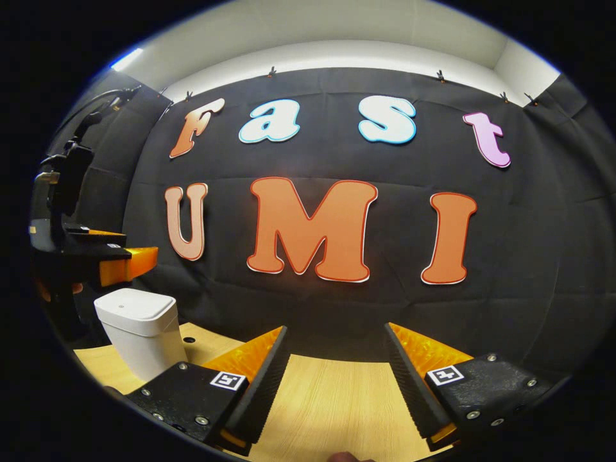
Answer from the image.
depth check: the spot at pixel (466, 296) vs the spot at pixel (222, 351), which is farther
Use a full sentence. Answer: As for the spot at pixel (466, 296) and the spot at pixel (222, 351), the farther away is the spot at pixel (222, 351).
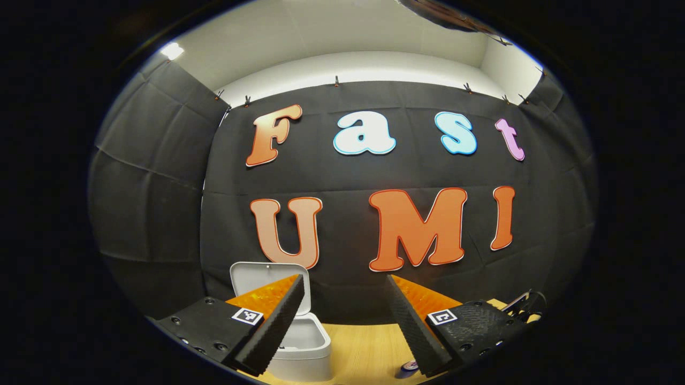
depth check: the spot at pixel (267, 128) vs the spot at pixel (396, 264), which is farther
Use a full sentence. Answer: As for the spot at pixel (267, 128) and the spot at pixel (396, 264), the farther away is the spot at pixel (267, 128).
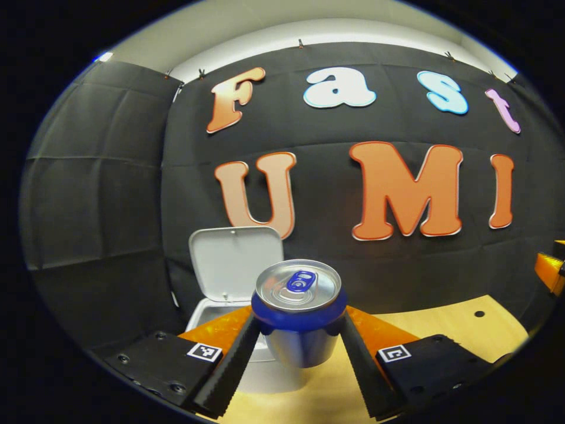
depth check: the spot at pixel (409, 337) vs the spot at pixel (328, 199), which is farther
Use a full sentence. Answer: As for the spot at pixel (409, 337) and the spot at pixel (328, 199), the farther away is the spot at pixel (328, 199).
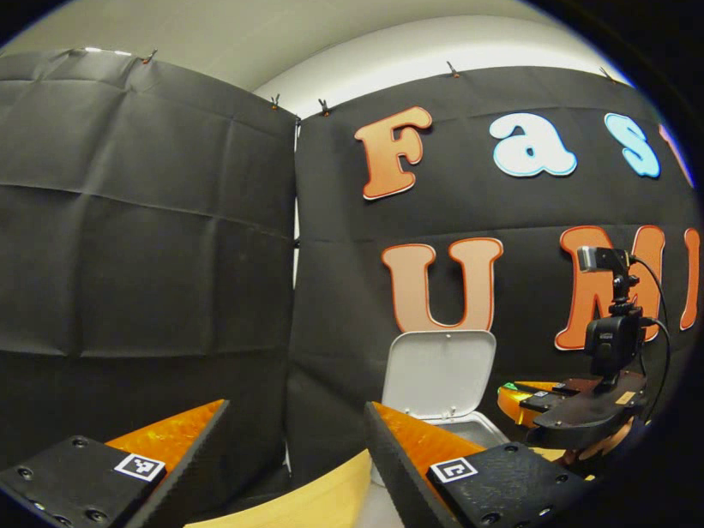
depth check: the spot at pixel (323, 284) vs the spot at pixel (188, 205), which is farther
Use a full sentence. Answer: As for the spot at pixel (323, 284) and the spot at pixel (188, 205), the farther away is the spot at pixel (323, 284).
